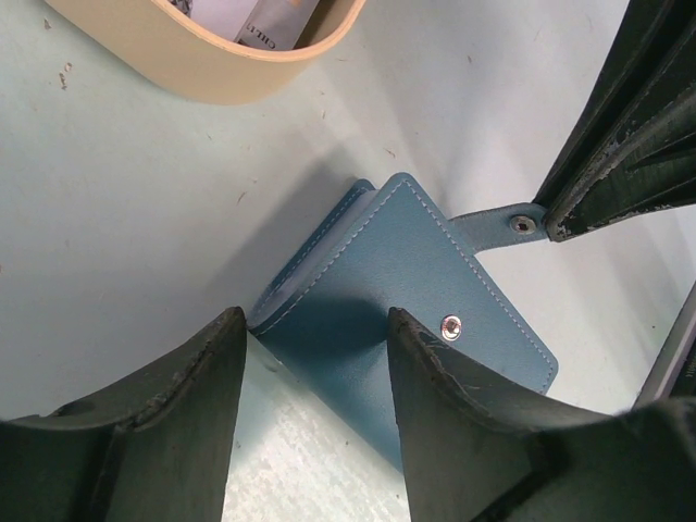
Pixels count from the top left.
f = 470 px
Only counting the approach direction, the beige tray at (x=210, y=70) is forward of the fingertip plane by thirty-six millimetres.
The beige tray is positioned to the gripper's left.
